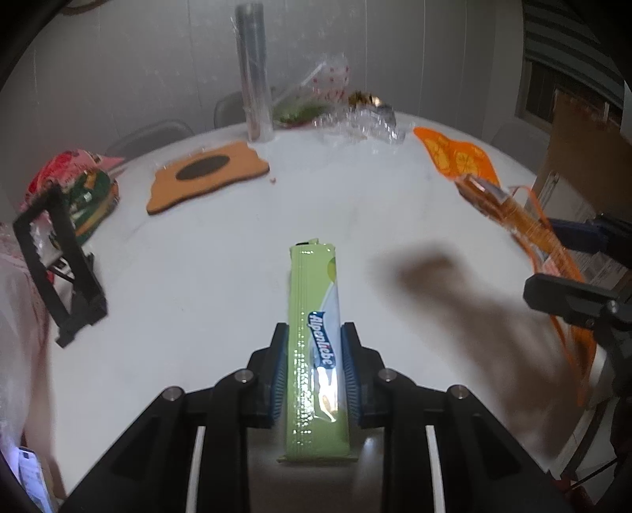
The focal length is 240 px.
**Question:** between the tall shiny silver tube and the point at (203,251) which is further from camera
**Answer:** The tall shiny silver tube.

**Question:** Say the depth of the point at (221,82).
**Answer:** About 72.8 cm.

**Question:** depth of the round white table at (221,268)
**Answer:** About 19.5 cm.

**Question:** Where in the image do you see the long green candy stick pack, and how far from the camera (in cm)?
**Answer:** (316,335), 11.5 cm

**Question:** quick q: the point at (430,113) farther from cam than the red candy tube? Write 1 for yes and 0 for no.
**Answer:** Can't see any red candy tube.

